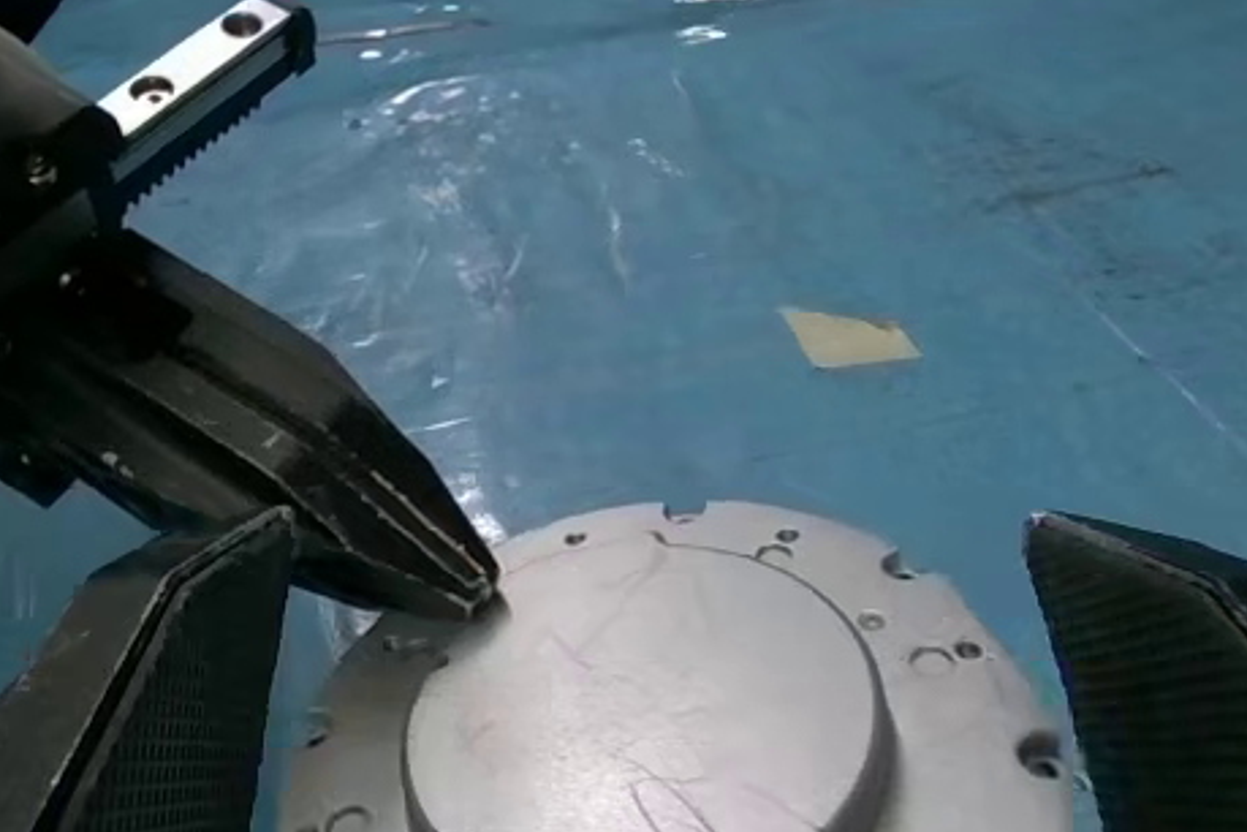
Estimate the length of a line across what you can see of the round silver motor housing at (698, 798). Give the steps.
Real size ~ 8.4 cm
Edge pixels: (287, 795), (1069, 802)
Size in the image = sqrt((1069 - 287)**2 + (802 - 795)**2) = 782 px
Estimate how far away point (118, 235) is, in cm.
14.6
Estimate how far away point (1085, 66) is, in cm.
36.7
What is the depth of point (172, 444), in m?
0.132
